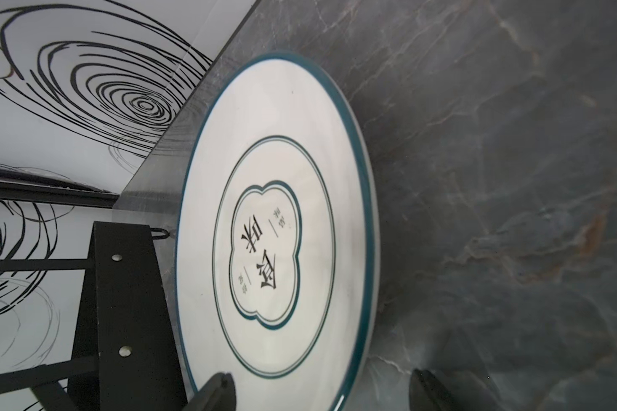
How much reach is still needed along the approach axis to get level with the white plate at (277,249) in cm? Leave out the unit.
7.5
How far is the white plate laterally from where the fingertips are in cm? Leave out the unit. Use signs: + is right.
-2.6
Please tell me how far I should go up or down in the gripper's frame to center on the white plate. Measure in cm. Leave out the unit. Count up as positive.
0.4
